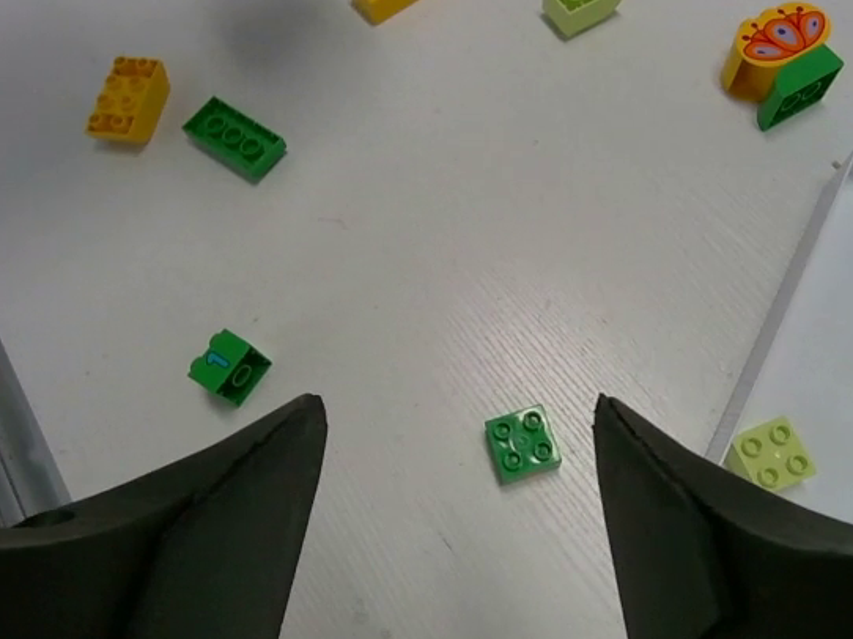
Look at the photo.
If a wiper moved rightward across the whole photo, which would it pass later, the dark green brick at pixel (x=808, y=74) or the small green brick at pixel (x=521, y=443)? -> the dark green brick
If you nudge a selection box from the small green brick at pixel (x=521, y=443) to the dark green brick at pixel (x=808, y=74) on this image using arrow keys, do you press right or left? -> right
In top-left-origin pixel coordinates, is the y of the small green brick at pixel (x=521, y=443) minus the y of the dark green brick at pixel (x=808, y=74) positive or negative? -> positive
